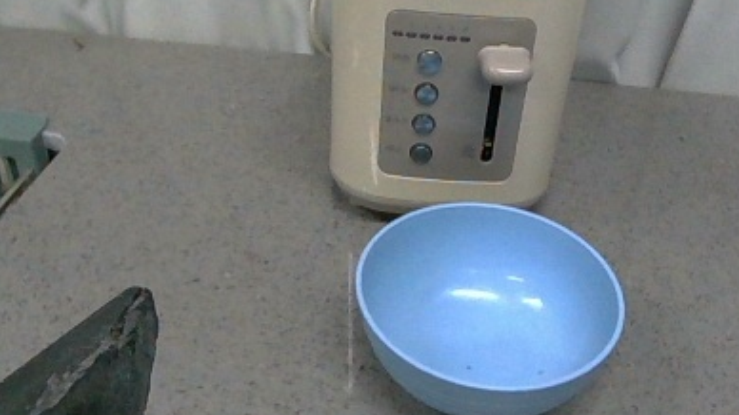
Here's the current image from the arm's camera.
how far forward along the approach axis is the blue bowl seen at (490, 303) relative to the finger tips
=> 26.5 centimeters.
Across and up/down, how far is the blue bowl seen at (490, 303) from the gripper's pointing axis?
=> Right: 4.6 centimeters and down: 21.6 centimeters.
